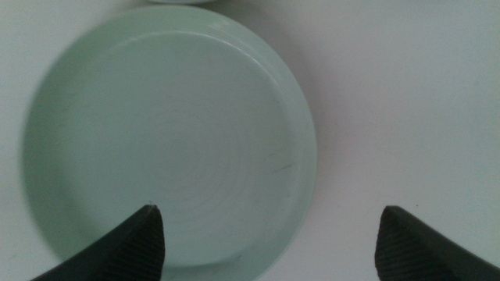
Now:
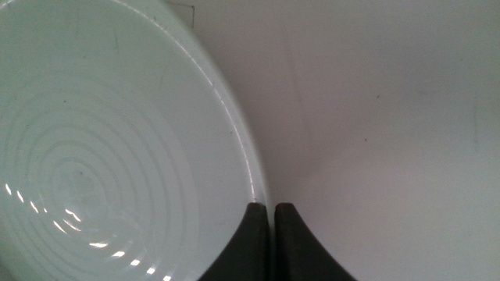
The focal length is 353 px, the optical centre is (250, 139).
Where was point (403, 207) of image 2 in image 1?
[51, 58]
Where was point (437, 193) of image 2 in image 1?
[63, 44]
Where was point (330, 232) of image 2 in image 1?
[19, 88]
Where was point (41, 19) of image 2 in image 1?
out of view
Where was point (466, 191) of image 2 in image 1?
[76, 38]
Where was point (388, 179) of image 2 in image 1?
[39, 45]
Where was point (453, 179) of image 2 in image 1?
[68, 34]
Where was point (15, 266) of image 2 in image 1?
out of view
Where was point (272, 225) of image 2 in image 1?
on the gripper
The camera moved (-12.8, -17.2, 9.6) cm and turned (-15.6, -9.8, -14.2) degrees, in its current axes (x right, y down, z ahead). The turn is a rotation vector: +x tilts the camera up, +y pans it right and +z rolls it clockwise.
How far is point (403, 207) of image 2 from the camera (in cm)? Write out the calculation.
In image 1: (51, 58)
Lens distortion: small
Without the rotation = (51, 58) rotated by (15.6, 9.8, 14.2) degrees = (144, -85)
Shift in y = -85 - 207 = -292 px
Pixels from centre = -85 - 139 = -224 px
Depth = (focal length * move down - pixels from centre * move ahead) / shift = (353 * (-17.2) - (-224) * 9.6) / (-292) = (-6071.6 - (-2150.4)) / (-292) = -3921.2 / (-292) = 13.4 cm
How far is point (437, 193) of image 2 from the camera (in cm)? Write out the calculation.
In image 1: (63, 44)
Lens distortion: small
Without the rotation = (63, 44) rotated by (15.6, 9.8, 14.2) degrees = (157, -99)
Shift in y = -99 - 193 = -292 px
Pixels from centre = -99 - 139 = -238 px
Depth = (focal length * move down - pixels from centre * move ahead) / shift = (353 * (-17.2) - (-238) * 9.6) / (-292) = (-6071.6 - (-2284.8)) / (-292) = -3786.8 / (-292) = 13.0 cm
